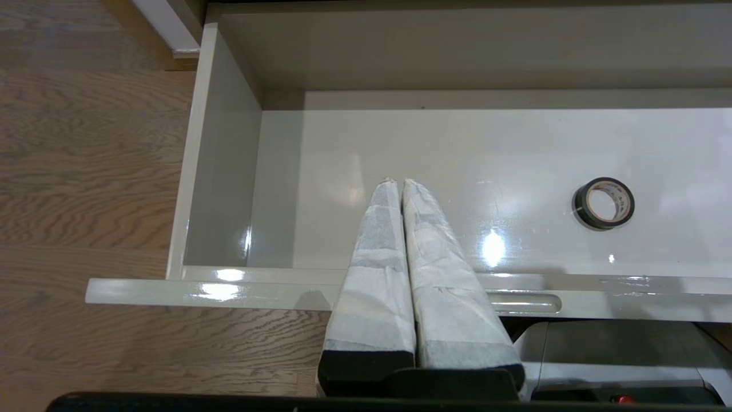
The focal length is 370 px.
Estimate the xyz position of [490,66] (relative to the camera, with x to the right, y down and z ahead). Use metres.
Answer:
(0.159, -0.185, 0.475)

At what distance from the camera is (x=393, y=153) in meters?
0.507

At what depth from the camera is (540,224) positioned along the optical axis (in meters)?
0.474

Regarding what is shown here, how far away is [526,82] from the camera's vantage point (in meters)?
0.500

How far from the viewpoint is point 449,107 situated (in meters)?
0.523

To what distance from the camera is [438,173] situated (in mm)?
496

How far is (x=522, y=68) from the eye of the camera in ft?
1.557

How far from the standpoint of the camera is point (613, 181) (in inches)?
17.74

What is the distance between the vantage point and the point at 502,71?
19.01 inches

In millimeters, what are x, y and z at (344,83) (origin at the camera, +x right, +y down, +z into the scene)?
(-32, -177, 518)

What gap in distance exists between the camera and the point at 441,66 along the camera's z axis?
1.570 ft
